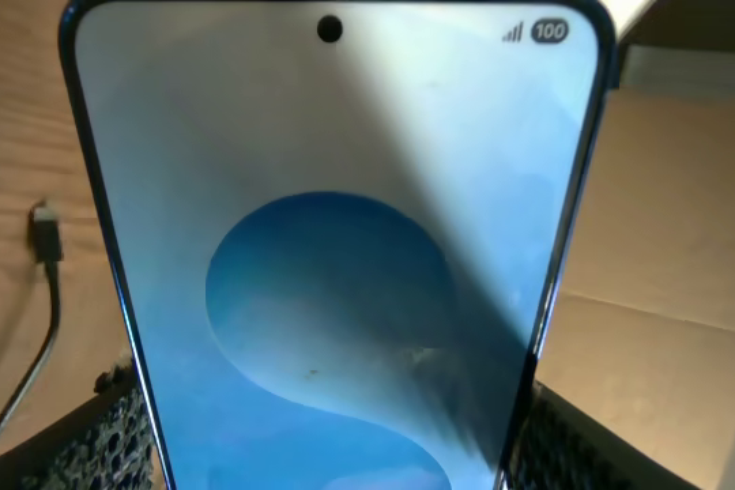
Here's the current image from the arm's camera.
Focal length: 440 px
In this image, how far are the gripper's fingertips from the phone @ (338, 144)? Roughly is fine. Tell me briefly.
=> Straight-line range from the fingertips to the phone @ (338, 144): 6cm.
